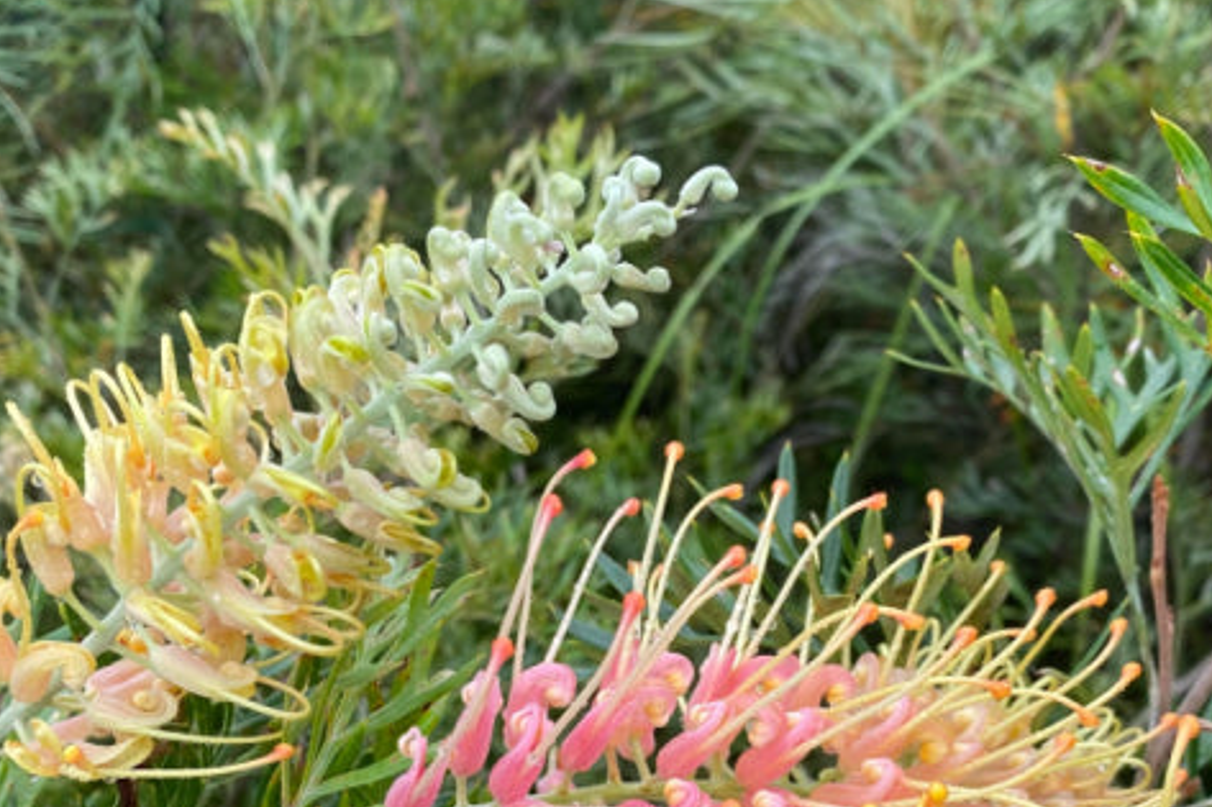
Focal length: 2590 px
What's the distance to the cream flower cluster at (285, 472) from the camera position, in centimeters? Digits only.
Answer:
38.1
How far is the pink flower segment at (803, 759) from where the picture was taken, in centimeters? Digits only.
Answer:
43.9
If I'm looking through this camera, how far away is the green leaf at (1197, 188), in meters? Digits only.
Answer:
0.409
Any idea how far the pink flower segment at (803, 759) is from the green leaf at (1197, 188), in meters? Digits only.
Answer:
0.113
